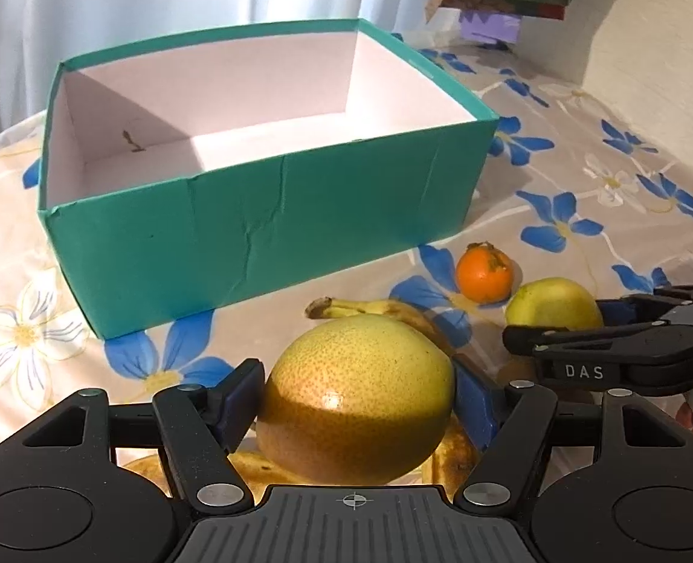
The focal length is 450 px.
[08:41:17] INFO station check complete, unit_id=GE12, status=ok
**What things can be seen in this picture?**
a box, several fruits, black grippers, a flowered cloth and a curtain

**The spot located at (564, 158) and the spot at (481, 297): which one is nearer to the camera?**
the spot at (481, 297)

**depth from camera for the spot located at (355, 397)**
about 108 mm

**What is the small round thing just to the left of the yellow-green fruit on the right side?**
a small orange citrus fruit

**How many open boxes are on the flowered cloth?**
There is one open box.

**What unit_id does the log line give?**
GE12

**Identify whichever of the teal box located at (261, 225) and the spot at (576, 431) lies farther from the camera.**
the teal box located at (261, 225)

